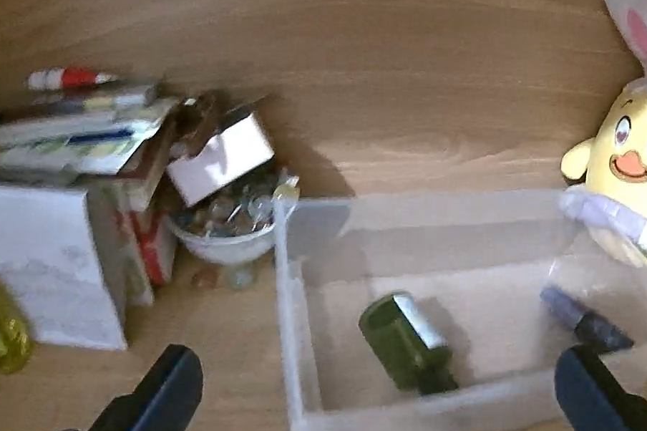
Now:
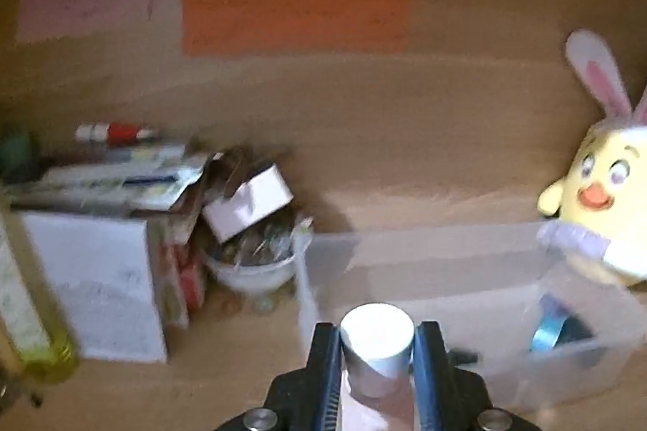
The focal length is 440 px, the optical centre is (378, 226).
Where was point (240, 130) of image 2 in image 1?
[215, 71]
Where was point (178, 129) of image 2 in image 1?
[144, 72]
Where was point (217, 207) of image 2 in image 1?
[183, 166]
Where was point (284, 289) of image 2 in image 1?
[265, 261]
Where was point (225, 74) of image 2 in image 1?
[197, 6]
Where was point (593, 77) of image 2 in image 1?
[633, 28]
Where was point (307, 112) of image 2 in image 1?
[296, 49]
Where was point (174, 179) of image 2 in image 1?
[128, 133]
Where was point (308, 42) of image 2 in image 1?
out of view
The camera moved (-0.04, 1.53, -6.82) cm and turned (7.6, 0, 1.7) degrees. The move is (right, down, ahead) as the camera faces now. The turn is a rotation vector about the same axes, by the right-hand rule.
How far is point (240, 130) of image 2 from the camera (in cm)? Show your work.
Same point in image 1: (215, 71)
Lens distortion: too large to triangulate
Depth by eye ≈ 40.4 cm
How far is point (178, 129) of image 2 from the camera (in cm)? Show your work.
Same point in image 1: (144, 72)
Lens distortion: too large to triangulate
Depth by eye ≈ 38.7 cm
